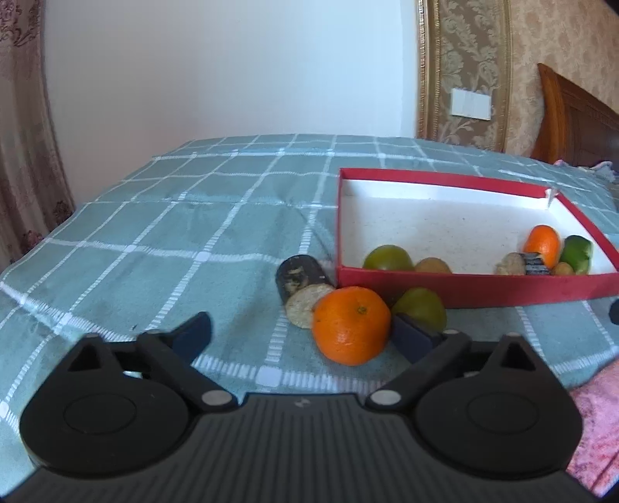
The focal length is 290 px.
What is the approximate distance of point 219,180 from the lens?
38.5cm

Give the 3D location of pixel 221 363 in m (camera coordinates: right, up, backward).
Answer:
(-0.045, -0.066, -0.147)

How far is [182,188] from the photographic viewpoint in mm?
367

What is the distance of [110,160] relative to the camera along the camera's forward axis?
74.8cm

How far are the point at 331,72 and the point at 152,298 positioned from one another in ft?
2.539

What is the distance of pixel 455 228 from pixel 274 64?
0.691 m

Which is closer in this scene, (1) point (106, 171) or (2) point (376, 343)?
(2) point (376, 343)

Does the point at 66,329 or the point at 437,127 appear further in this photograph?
the point at 437,127

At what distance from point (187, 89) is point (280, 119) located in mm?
289

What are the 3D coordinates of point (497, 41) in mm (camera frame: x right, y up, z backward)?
(638, 660, -593)

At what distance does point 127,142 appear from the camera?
73.3 cm

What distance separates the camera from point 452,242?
234 millimetres

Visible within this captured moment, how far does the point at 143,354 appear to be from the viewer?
79mm

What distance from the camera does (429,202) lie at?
11.79 inches

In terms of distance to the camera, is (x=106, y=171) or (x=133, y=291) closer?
(x=133, y=291)

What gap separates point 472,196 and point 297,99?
61.7cm

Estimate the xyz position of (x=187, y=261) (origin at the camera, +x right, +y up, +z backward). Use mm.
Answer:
(-96, -14, -231)

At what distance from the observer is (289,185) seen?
35.9 cm

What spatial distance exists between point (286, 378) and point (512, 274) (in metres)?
0.165

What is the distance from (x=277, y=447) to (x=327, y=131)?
2.810 ft

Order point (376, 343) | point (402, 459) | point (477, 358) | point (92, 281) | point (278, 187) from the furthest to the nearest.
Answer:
point (278, 187) → point (92, 281) → point (376, 343) → point (477, 358) → point (402, 459)

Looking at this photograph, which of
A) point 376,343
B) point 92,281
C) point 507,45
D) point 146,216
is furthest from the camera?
point 507,45

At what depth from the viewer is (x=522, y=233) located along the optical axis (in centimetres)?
24.5
